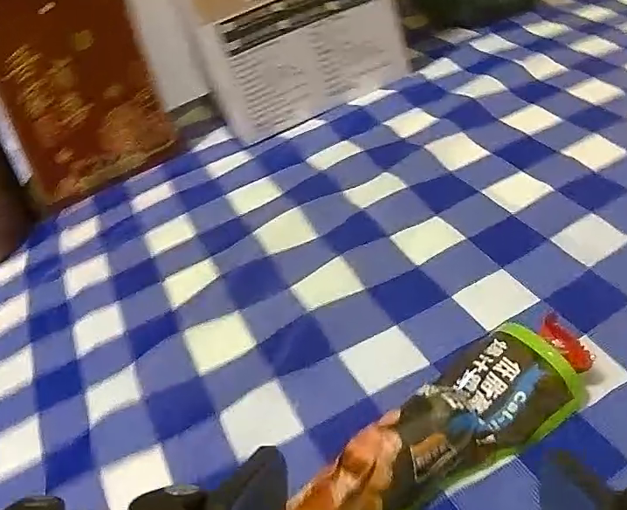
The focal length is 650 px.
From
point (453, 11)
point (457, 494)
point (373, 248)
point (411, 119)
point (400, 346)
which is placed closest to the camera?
point (457, 494)

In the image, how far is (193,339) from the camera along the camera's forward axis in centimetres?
28.7

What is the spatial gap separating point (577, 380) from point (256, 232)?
0.194 meters

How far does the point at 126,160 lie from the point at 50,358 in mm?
173

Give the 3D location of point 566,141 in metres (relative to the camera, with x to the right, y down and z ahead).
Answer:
(0.136, -0.064, 0.334)

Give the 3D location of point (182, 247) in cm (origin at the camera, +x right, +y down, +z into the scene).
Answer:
(-7.1, -0.5, 35.2)

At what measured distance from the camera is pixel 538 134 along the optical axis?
1.135 feet

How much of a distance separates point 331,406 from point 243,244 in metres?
0.126

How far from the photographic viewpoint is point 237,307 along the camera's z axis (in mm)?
297

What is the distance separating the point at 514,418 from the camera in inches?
7.62

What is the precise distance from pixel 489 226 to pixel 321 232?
83 millimetres

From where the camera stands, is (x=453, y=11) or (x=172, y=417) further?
(x=453, y=11)

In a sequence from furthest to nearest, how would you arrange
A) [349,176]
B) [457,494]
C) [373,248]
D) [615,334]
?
[349,176] → [373,248] → [615,334] → [457,494]

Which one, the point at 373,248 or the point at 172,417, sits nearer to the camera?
the point at 172,417

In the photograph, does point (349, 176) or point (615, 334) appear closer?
point (615, 334)

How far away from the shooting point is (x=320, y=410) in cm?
23.5

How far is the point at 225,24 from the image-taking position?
1.284 ft

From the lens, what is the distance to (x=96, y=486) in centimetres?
23.1

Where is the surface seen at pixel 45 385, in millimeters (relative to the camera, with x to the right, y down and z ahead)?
(-130, 59, 290)

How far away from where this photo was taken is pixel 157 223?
1.252ft

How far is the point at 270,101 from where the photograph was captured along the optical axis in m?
0.426

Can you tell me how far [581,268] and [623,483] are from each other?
0.345 ft

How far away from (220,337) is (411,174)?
138mm
